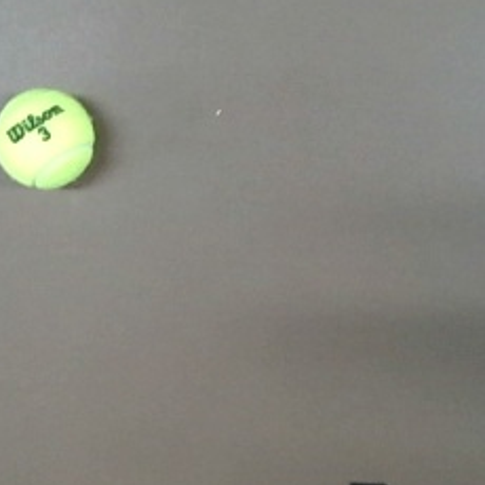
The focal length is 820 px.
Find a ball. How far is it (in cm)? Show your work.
Position in the image: (47, 131)
Opposite edges: (43, 89), (43, 188)
Apparent size = 188 - 89 = 99 px
True size ~ 6.7 cm
Distance = focal length * true size / apparent size = 820 * 6.7 / 99 = 55.5 cm
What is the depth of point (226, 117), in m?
0.59
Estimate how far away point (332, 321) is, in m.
0.60
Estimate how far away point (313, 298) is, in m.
0.60
